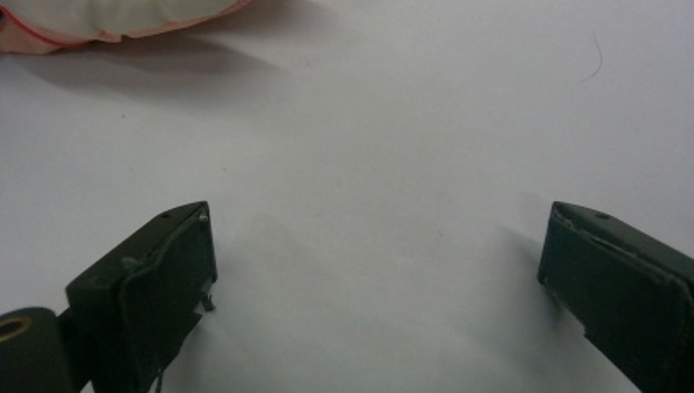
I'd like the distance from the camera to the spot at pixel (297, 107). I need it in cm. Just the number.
12.6
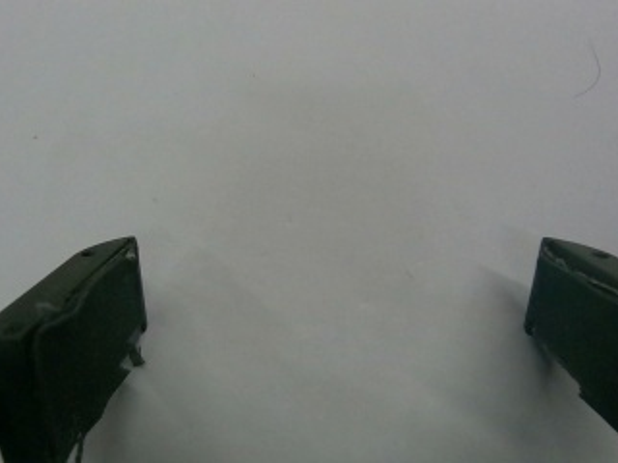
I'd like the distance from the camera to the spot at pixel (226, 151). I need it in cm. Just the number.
12.1
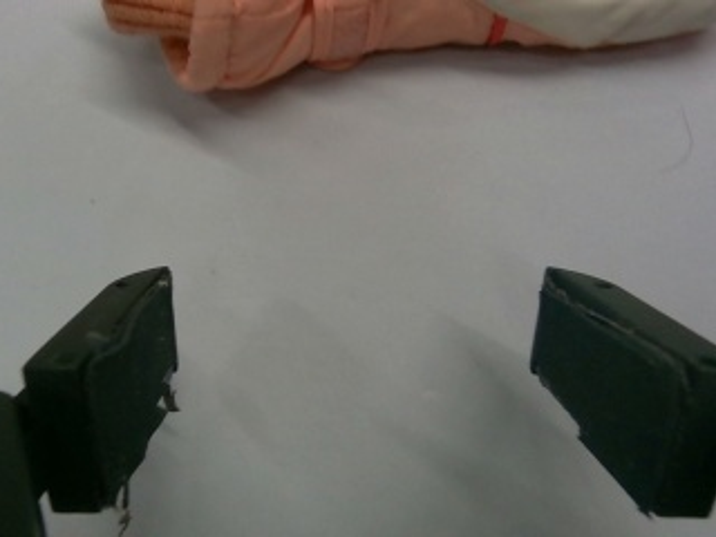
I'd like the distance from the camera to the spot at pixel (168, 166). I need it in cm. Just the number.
14.1
